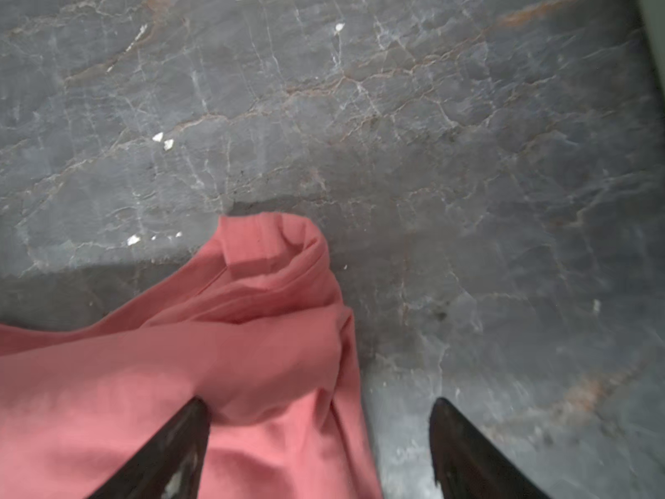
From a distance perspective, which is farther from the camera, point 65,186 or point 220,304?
point 65,186

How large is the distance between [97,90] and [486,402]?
25.4cm

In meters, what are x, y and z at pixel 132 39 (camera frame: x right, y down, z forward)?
(-0.113, -0.111, 0.153)

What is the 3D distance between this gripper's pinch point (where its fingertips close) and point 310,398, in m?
0.02

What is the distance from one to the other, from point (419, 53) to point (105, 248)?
0.19m

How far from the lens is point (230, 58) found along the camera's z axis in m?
0.15

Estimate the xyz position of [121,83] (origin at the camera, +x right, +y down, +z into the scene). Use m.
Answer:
(-0.119, -0.087, 0.152)

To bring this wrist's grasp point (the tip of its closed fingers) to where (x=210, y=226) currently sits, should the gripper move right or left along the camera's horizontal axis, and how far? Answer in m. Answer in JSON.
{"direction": "left", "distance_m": 0.059}

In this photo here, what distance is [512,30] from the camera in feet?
0.46

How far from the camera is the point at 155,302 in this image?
0.14 meters

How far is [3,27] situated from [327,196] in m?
0.22

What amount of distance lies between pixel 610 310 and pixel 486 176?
7.7cm

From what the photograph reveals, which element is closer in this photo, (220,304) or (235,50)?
(220,304)

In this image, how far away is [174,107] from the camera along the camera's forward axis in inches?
5.87

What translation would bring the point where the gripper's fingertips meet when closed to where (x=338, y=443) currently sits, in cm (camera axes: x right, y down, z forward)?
(0.7, 2.6, 2.4)

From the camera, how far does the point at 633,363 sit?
12.8 cm

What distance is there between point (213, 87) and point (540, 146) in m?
0.17

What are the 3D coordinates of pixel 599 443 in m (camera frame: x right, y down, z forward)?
(0.116, 0.079, 0.127)

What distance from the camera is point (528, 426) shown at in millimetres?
129

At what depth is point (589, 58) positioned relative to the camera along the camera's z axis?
137mm

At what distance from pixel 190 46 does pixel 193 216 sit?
0.09 meters

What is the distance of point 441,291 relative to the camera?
0.14 meters

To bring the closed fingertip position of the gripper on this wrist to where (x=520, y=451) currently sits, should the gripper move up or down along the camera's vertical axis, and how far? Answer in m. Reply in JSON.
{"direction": "down", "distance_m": 0.034}

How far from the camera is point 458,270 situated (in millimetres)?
135
